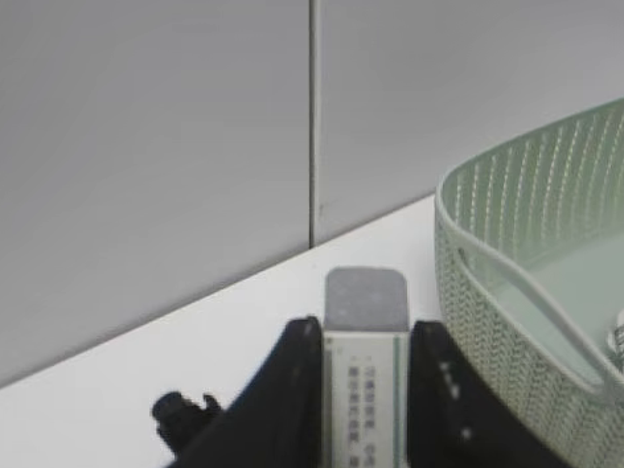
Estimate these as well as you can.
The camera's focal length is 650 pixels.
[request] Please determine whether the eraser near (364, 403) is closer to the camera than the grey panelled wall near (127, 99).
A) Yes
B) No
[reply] A
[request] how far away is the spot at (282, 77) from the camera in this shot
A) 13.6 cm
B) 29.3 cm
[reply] B
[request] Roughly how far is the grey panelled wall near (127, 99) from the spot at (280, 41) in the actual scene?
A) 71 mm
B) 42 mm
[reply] A
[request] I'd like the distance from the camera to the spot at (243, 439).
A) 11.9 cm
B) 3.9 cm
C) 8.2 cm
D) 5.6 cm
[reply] C
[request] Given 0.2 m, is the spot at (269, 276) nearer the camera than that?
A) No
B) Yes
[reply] A
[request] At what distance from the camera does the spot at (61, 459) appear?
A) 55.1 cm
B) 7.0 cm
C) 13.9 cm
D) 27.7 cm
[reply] D
